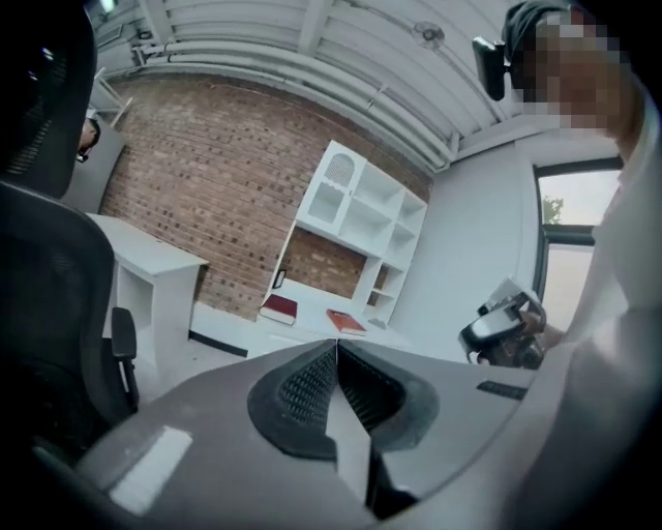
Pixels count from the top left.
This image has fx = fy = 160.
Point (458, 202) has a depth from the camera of 51 inches.
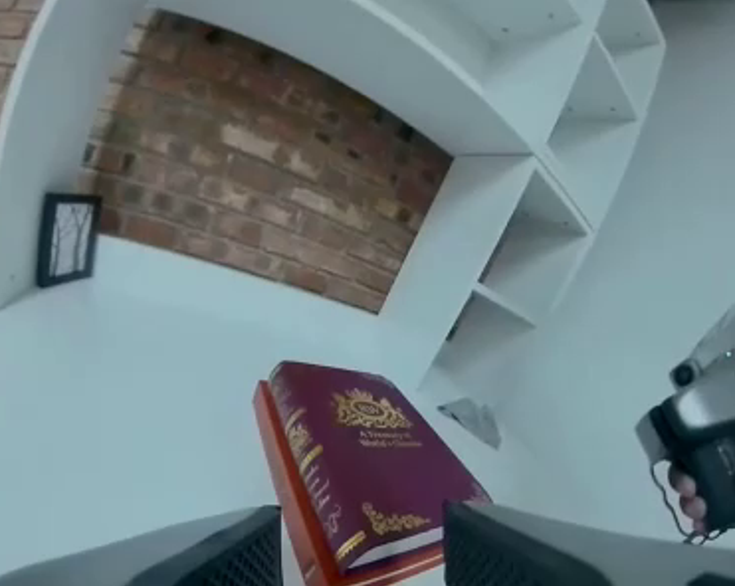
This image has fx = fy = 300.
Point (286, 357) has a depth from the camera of 19 inches.
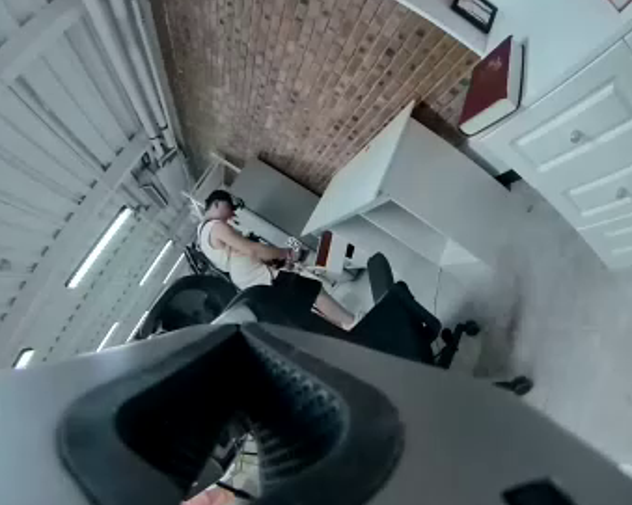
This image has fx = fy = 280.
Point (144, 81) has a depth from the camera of 69 inches.
